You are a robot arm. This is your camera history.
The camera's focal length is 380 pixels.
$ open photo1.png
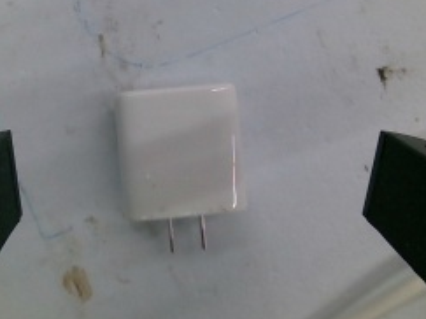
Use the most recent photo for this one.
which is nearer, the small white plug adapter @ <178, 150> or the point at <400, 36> The small white plug adapter @ <178, 150>.
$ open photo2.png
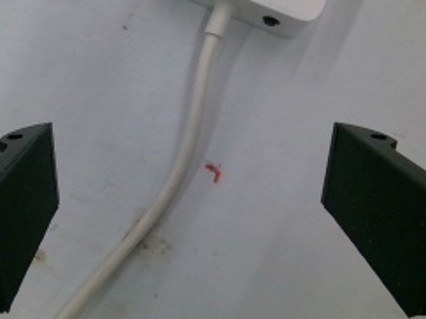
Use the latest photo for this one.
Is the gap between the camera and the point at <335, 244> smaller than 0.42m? yes
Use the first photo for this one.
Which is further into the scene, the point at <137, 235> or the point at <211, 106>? It's the point at <137, 235>.
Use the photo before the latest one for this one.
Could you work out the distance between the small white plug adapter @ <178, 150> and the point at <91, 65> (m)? Around 0.058m, point to point.
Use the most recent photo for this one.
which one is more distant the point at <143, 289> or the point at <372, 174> The farther one is the point at <143, 289>.
